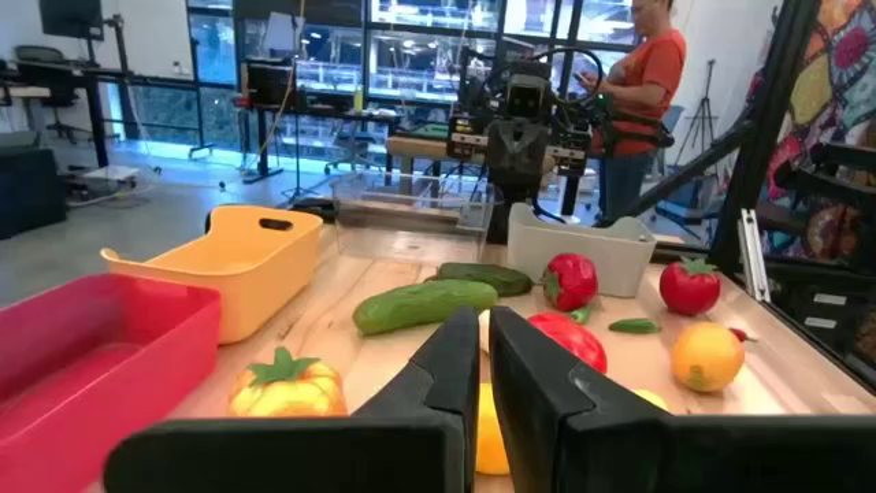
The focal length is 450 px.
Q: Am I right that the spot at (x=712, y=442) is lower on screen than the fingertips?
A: Yes.
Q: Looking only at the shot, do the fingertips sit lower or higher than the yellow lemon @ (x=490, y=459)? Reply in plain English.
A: In the shot, the fingertips appear higher than the yellow lemon @ (x=490, y=459).
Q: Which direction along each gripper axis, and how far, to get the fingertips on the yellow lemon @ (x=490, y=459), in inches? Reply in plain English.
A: The TCP reaches the yellow lemon @ (x=490, y=459) after a tool-frame translation of 0.8 in right, 6.5 in down and 4.8 in forward.
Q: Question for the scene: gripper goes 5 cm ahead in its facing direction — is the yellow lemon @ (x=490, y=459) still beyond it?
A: Yes.
